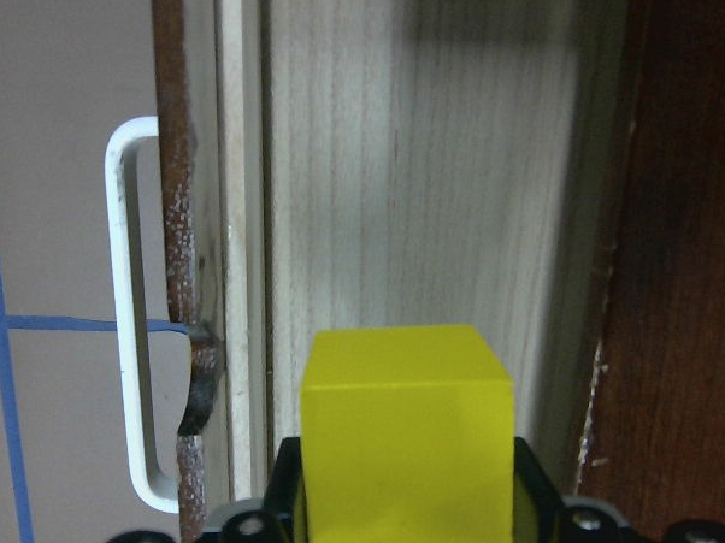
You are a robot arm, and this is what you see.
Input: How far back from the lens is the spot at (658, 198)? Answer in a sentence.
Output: In this image, the depth of the spot at (658, 198) is roughly 0.155 m.
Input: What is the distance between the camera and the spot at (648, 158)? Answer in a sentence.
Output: Along the camera's viewing axis, the spot at (648, 158) is 0.152 m out.
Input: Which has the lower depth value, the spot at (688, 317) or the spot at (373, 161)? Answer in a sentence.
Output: Looking at the spot at (688, 317) and the spot at (373, 161), what sits nearer the lens is the spot at (688, 317).
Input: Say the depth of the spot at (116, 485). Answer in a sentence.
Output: The spot at (116, 485) lies at roughly 0.411 m from the camera.
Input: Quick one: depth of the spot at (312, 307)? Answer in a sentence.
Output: The range from the camera to the spot at (312, 307) is 0.250 m.
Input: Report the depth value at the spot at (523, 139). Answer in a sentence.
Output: In this image, the depth of the spot at (523, 139) is roughly 0.234 m.
